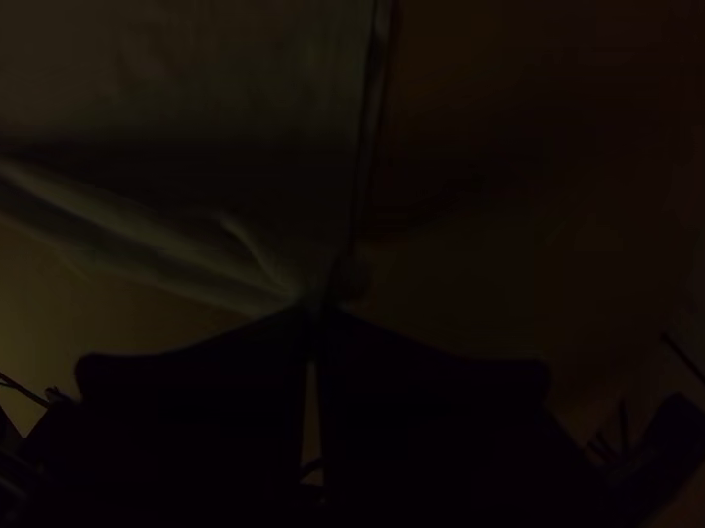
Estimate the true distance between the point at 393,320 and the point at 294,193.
0.092 metres

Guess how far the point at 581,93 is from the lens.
0.136 metres

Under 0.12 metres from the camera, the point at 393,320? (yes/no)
No

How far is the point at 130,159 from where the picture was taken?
0.146 metres

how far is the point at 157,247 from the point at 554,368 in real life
0.282 metres

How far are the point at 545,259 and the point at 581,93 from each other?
0.099 metres

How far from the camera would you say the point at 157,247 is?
0.143 metres

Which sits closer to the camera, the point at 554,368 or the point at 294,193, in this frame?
The point at 294,193

